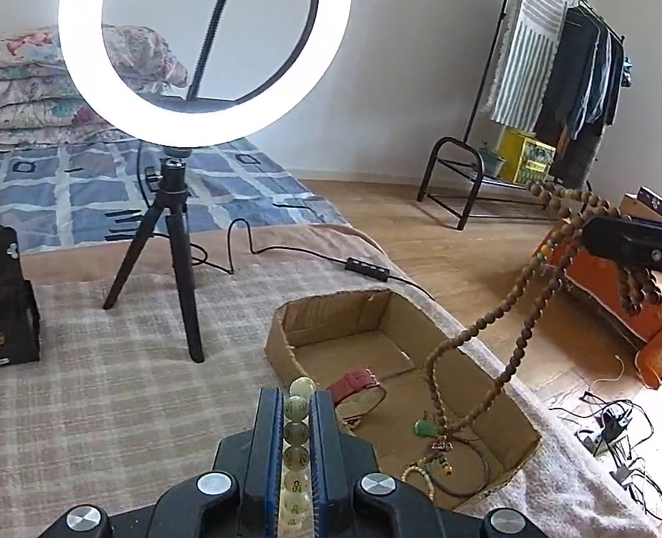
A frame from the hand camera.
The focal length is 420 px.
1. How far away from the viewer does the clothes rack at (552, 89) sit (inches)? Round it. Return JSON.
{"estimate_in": 76}
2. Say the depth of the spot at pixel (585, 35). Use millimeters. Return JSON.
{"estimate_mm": 1736}
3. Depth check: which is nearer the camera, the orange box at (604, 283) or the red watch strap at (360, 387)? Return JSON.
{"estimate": "red watch strap"}
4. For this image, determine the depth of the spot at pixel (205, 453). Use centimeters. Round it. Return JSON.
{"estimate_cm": 32}
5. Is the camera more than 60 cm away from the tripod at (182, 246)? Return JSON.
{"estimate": false}
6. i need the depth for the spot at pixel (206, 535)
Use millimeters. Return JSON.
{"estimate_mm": 64}
